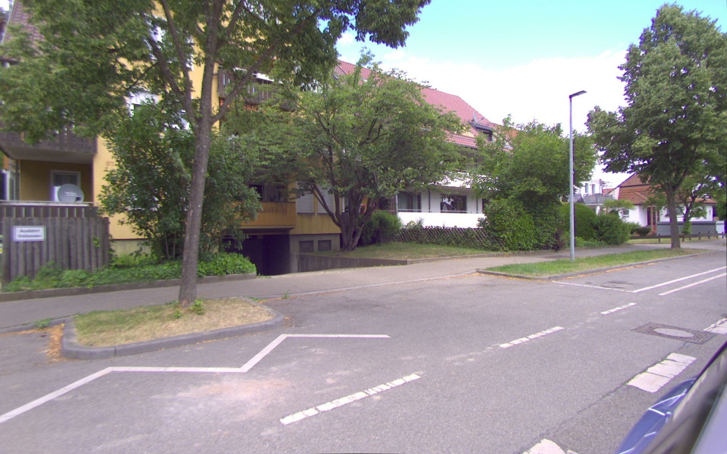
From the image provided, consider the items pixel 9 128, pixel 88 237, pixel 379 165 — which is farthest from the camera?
pixel 379 165

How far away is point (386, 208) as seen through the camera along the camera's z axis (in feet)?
75.3

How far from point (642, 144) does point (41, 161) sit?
25.6 m

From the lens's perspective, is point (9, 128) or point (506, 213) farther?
point (506, 213)

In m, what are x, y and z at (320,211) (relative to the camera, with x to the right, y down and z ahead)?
(-1.92, -0.54, 18.76)

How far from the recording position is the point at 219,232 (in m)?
10.3

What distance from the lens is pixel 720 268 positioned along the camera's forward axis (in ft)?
41.8

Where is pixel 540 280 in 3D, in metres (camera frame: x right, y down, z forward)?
(4.83, 1.49, 9.98)

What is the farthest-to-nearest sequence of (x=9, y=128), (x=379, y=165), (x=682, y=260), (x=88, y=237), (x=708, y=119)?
1. (x=708, y=119)
2. (x=682, y=260)
3. (x=379, y=165)
4. (x=88, y=237)
5. (x=9, y=128)

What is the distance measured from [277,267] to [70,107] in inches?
542

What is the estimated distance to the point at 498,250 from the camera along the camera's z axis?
16212mm

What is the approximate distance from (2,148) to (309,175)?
389 inches

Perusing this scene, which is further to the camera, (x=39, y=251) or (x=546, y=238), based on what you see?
(x=546, y=238)

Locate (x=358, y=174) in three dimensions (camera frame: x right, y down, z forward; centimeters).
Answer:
(-2, -159, 1279)

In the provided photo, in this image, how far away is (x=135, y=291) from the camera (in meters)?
7.67

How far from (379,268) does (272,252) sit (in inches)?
369

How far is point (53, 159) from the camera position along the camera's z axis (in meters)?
13.8

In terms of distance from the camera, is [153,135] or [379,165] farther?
[379,165]

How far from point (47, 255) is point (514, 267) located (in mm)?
11871

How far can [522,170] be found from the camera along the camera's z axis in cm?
1809

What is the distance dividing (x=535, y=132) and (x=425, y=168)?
8.13 m

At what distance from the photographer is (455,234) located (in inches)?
734

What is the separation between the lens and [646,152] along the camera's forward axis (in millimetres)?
18051
